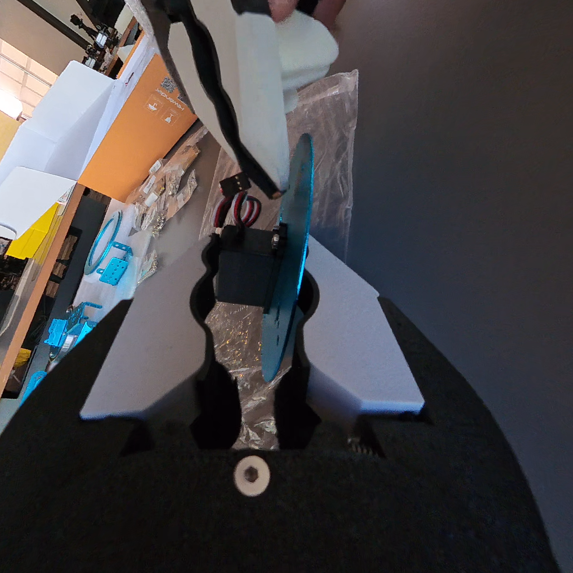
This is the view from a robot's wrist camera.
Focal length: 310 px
[request] Depth reading at the orange box at (139, 128)? (in centimeters)
[reply] around 41.3 centimetres
[request] If you stretched a string from the orange box at (139, 128) straight to the spot at pixel (408, 518), how long would it be? (in centimeters)
[reply] around 51.0 centimetres
[request] Tell me how far into the scene the spot at pixel (231, 121) sits, measured from the camera. (in centimeters)
[reply] around 13.7 centimetres
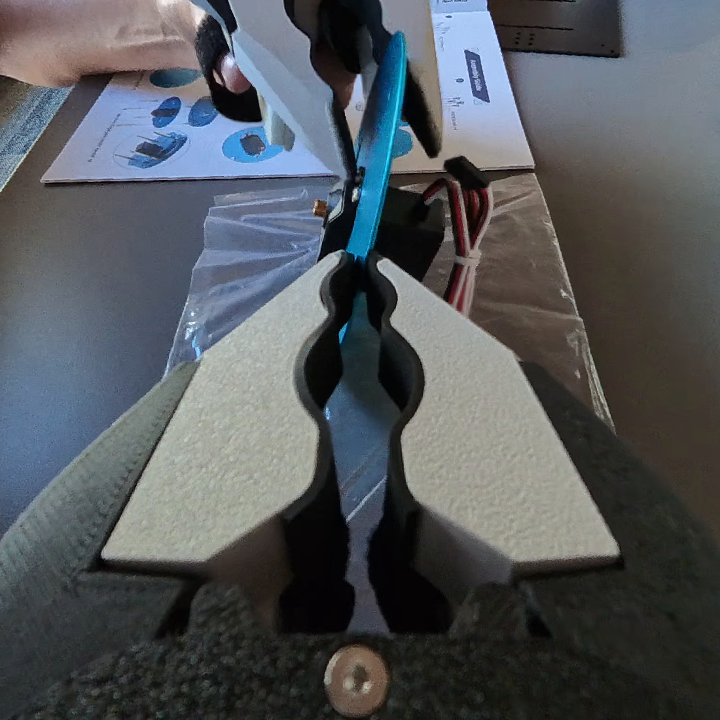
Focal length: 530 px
[request] Depth reading at the black plate at (555, 15)? (in centimeters)
[reply] around 39.6 centimetres
[request] If you stretched a string from the spot at pixel (49, 578) straight to the black servo at (408, 232), how long would it be? (in centimeters)
[reply] around 13.4 centimetres
[request] Tell me how far into the scene the instruction sheet at (180, 130) sits, measured from the camera. (in centimeters)
[reply] around 32.9 centimetres
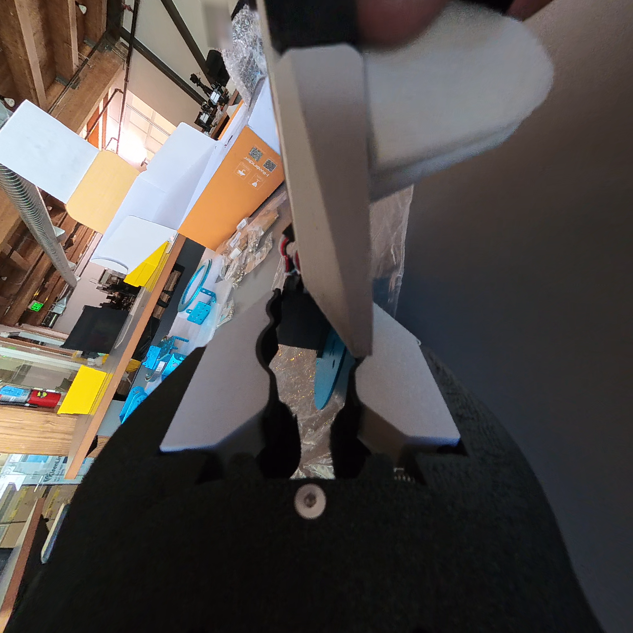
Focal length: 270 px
[request] Depth reading at the spot at pixel (122, 225)? (in centimeters)
[reply] around 54.2 centimetres
[request] If you stretched a string from the box at (233, 185) straight to the spot at pixel (314, 341), how long would it be? (in centimeters)
[reply] around 37.8 centimetres
[request] Tell me how far into the scene the box at (233, 185) sits, measured from the camera. (in centimeters)
[reply] around 43.8 centimetres
